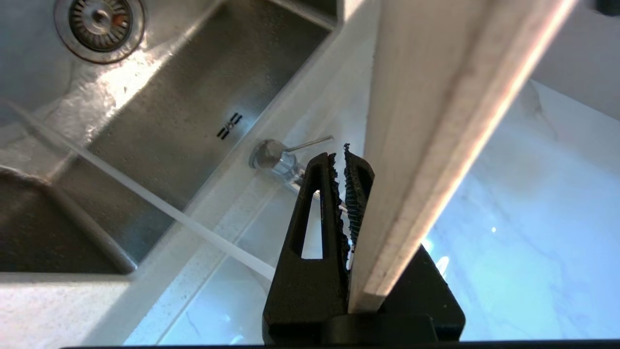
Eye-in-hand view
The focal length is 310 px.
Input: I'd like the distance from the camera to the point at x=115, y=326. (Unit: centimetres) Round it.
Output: 44
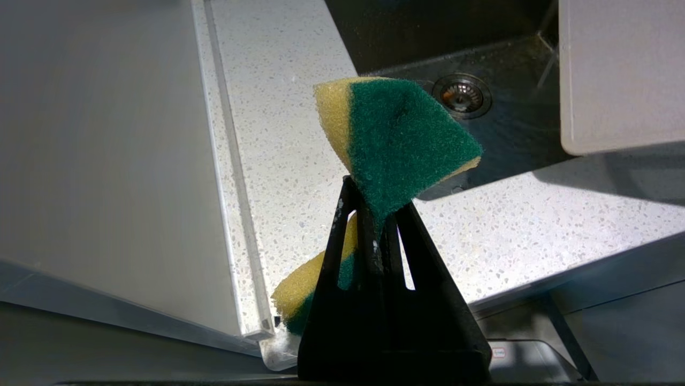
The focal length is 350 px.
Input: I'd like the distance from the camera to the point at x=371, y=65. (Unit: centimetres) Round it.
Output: 70
